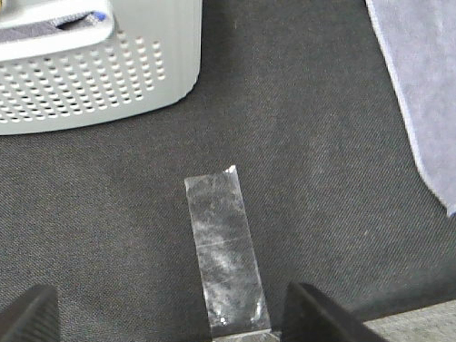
In the wrist camera image, does the gripper need to move up or down to point straight at the grey perforated plastic basket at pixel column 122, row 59? Answer: Move the hand up.
What's the forward offset of the grey perforated plastic basket from the fingertips along the tool axis? Answer: 22.2cm more.
I need to line up with the grey perforated plastic basket. How far sideways? Answer: Estimate: 3.0cm to the left.
